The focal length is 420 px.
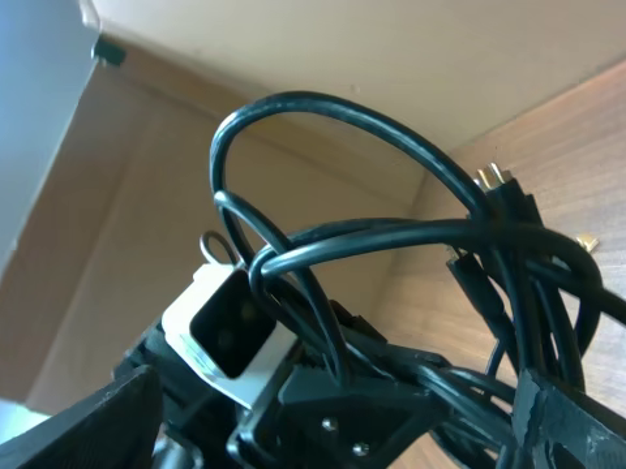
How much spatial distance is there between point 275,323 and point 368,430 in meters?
0.07

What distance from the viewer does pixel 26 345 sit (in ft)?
2.98

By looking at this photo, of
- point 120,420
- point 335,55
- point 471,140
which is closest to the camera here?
point 120,420

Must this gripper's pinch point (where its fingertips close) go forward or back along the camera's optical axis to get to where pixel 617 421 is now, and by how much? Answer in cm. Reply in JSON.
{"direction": "back", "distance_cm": 3.0}

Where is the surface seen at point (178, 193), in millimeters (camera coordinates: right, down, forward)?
(-289, -89, 936)

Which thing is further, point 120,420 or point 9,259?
point 9,259

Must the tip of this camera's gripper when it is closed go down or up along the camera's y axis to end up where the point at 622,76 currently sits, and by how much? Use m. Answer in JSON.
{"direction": "up", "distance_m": 0.214}

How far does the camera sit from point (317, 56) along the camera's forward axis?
0.72 metres

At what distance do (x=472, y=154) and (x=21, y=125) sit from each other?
258.0 centimetres

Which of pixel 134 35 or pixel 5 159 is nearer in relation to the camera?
pixel 134 35

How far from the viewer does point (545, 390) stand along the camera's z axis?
3.16 inches

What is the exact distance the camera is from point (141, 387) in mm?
87

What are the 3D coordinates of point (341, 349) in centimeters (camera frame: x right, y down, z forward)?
(1.2, 4.6, 17.0)

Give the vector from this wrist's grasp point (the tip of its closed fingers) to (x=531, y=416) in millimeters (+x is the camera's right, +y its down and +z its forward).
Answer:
(39, 4, -9)

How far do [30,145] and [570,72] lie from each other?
2.72 meters

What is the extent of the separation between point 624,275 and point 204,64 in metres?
0.87

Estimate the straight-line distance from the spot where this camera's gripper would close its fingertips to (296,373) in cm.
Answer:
12.1

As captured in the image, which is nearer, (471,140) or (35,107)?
(471,140)

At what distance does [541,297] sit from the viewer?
0.11m

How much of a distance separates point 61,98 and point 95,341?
2.07m

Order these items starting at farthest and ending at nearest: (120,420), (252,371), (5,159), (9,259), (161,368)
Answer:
(5,159)
(9,259)
(161,368)
(252,371)
(120,420)

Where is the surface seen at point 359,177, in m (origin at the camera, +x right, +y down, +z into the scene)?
(0.107, -0.128, 0.955)

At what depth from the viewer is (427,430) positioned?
172 mm

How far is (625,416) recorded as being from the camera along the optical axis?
30.4 cm

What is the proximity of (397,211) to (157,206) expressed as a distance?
52.6 centimetres

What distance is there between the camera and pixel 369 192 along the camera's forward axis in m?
0.96

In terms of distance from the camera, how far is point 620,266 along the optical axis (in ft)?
1.18
